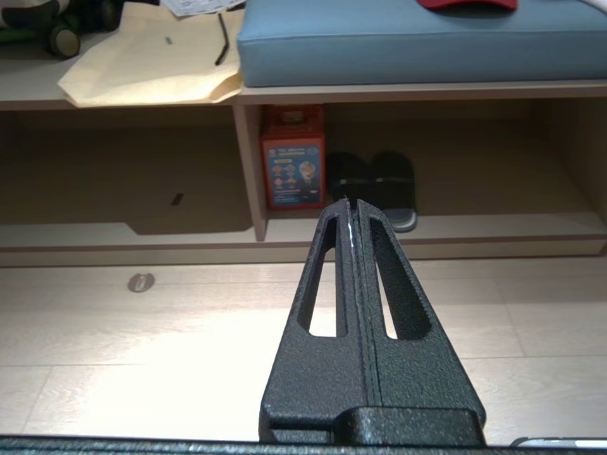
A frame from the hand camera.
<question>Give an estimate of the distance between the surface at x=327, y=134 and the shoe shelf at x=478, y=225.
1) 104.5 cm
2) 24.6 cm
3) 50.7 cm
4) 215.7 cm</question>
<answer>3</answer>
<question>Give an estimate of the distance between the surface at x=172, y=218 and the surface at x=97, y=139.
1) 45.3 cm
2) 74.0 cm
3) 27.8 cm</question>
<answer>1</answer>
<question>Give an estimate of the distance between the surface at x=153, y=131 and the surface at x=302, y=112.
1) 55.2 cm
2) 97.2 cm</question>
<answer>1</answer>
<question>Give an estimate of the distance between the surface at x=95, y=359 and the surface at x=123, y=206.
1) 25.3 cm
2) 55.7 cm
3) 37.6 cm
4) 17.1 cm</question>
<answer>3</answer>
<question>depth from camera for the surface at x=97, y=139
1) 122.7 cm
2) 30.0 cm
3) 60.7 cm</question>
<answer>1</answer>
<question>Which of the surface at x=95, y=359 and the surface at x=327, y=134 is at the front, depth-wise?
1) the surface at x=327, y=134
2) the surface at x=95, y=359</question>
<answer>2</answer>
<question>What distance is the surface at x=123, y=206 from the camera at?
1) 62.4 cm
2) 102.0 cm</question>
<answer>2</answer>
